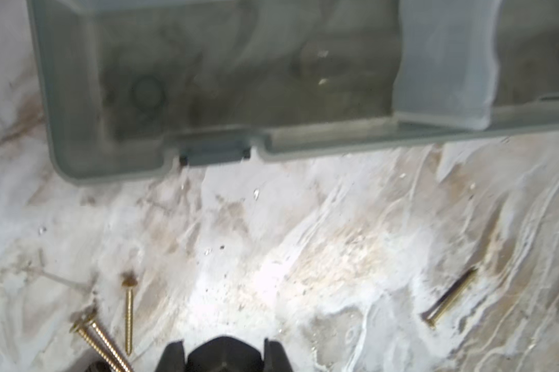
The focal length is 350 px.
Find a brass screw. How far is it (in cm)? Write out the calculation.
Position in the image: (130, 281)
Edge pixels: (129, 274), (129, 355)
Span in the image = 355 - 274 = 81 px
Actual span ≈ 4.0 cm
Distance = focal length × actual span / span in the image = 350 × 4.0 / 81 = 17.3 cm
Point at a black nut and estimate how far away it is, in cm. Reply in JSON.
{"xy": [222, 363], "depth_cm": 8.9}
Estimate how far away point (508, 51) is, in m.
0.174
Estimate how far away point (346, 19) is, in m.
0.163
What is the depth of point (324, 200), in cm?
17.7
